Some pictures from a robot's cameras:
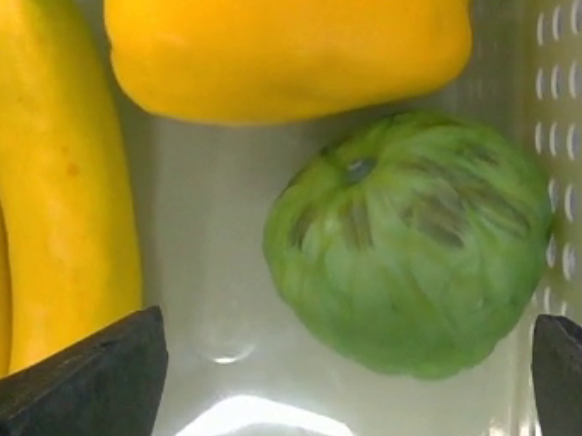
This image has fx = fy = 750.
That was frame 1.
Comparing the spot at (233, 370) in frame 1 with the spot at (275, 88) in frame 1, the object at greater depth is the spot at (233, 370) in frame 1.
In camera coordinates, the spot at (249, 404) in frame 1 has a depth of 250 millimetres.
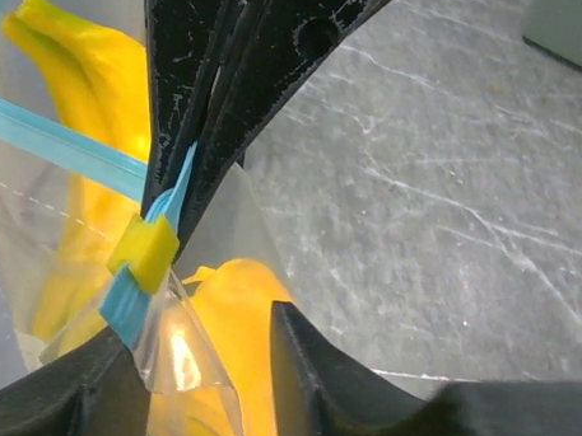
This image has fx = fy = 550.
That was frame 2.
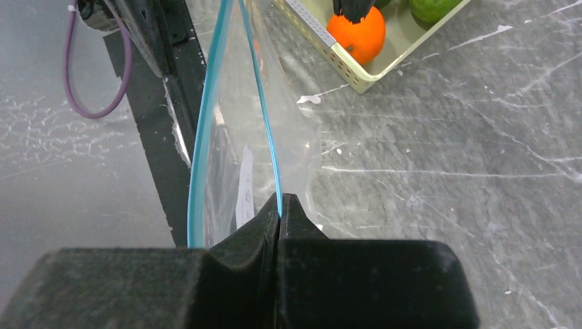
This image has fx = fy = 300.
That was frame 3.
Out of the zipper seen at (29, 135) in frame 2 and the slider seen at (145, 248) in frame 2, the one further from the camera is the zipper.
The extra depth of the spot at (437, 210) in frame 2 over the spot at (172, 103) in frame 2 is 411 millimetres.
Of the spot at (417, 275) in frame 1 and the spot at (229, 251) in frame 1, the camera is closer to the spot at (417, 275) in frame 1.
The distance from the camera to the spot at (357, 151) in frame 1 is 185 millimetres.
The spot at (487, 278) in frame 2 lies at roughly 501 millimetres from the camera.
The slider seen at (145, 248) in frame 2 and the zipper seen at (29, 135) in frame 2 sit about 77 millimetres from each other.
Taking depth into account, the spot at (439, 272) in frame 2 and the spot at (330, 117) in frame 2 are 193 millimetres apart.
